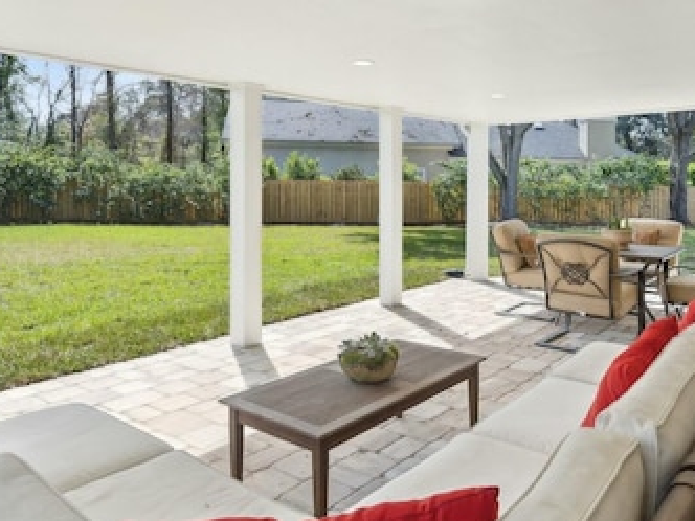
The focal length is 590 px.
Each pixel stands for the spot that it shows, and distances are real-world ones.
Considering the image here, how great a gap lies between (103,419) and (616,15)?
9.94 ft

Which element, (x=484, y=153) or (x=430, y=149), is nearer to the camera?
(x=484, y=153)

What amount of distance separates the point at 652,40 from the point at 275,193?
12.3 m

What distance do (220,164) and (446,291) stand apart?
28.6ft

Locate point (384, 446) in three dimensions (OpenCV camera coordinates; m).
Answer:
(0.22, 1.00, 3.36)

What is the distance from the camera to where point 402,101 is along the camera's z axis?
6.33 metres

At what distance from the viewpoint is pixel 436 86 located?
5.28m

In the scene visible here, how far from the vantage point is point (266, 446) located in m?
3.48

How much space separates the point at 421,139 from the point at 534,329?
1311 cm

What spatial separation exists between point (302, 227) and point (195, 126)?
681 centimetres

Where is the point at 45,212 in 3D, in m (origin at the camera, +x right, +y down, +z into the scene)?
(-5.85, -1.02, 12.29)

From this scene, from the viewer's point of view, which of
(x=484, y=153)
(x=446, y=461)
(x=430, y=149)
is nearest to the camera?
(x=446, y=461)

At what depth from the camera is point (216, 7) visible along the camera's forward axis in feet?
9.30

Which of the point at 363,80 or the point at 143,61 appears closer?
the point at 143,61

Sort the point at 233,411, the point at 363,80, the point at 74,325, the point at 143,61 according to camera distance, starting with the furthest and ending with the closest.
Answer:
1. the point at 74,325
2. the point at 363,80
3. the point at 143,61
4. the point at 233,411

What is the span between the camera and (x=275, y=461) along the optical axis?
10.8 feet

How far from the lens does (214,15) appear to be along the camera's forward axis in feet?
9.77

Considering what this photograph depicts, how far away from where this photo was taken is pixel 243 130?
5135 millimetres

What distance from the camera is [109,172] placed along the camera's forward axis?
13044 mm

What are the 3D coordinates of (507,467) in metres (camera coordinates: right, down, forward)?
(0.54, 0.68, 2.01)

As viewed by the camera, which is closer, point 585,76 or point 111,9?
point 111,9

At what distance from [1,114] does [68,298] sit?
9.74 metres

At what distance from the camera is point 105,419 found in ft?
8.45
